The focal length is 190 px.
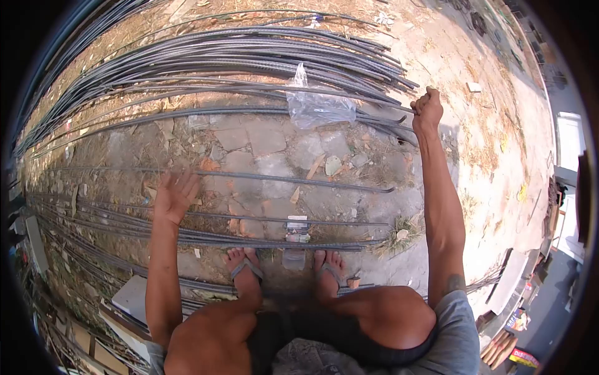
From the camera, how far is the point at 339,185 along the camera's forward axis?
1.847 ft

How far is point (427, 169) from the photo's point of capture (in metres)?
0.346

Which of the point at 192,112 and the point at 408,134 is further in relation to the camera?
the point at 408,134

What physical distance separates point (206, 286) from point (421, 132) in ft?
2.597

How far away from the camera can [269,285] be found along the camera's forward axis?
1.992 feet

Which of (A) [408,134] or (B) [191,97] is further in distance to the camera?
(A) [408,134]

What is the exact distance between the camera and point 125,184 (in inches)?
19.82

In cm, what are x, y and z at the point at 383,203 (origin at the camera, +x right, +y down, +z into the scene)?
(28.4, 1.9, 59.4)

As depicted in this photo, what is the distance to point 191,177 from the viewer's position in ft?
1.404

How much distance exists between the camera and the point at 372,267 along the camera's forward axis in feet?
2.082

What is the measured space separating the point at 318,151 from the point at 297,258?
0.334 meters

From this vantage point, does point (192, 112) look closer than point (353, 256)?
Yes

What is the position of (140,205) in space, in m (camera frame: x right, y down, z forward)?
(-0.557, 0.024, 0.507)

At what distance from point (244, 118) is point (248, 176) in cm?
17.2

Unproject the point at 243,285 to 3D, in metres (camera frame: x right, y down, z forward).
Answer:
(-0.159, 0.253, 0.502)

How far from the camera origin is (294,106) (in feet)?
1.521

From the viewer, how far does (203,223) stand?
1.803 feet

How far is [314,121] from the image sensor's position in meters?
0.466

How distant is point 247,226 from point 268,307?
0.319 meters

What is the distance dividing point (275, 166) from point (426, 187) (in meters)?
0.397

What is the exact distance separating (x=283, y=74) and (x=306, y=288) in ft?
2.249
